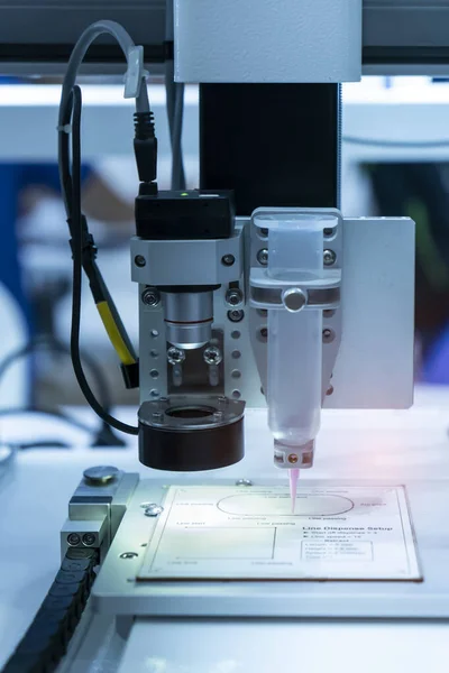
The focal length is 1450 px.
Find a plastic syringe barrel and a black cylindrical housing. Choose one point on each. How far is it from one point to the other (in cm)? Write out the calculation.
Plastic syringe barrel: at (295, 333), depth ≈ 66.2 cm
Black cylindrical housing: at (191, 448), depth ≈ 68.1 cm
Gap across the image ≈ 7.2 cm
Depth gap = 68.1 − 66.2 = 1.9 cm
Distance = √(gap across the image² + depth gap²) = √(7.2² + 1.9²) = 7.4 cm
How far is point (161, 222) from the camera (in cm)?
65.9
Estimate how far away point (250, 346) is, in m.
0.706
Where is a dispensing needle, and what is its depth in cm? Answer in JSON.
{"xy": [293, 486], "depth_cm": 71.2}
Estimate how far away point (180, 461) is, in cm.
68.2
